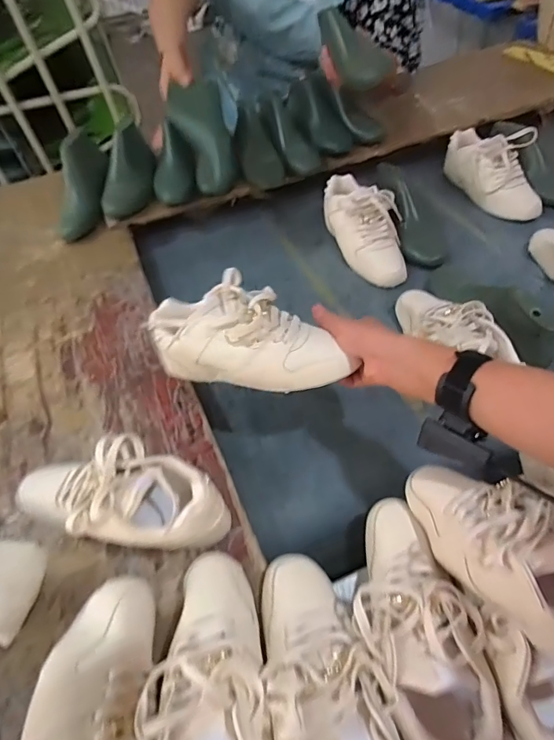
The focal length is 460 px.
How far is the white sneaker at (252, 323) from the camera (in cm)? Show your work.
Edges: (150, 335), (358, 362)
Actual span across the line of sight ≈ 24.2 cm
Apparent span = √((358 - 150)² + (362 - 335)²) = 210 px
Depth = focal length × actual span / apparent span = 460 × 24.2 / 210 = 53.0 cm
